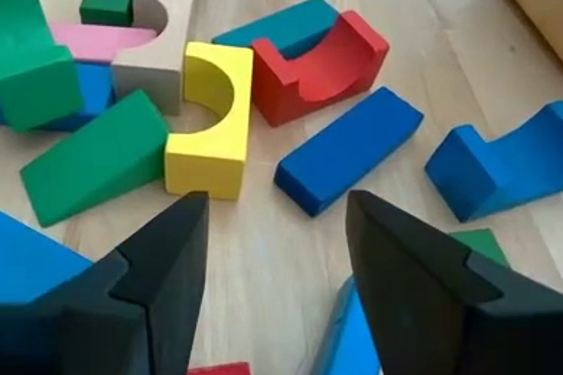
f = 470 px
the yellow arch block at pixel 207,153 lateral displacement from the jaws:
Left by 2 centimeters
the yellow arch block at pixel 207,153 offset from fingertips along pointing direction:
6 centimeters
